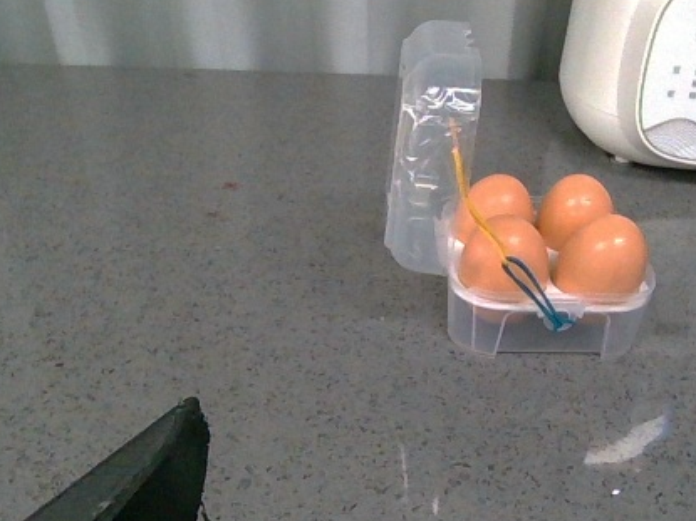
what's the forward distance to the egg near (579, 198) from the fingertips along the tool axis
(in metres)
0.245
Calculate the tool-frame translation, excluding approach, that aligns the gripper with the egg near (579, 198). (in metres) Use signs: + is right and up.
[0.074, -0.066]
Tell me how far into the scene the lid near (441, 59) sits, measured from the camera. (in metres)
0.269
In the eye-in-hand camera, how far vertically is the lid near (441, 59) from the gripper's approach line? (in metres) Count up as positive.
0.013
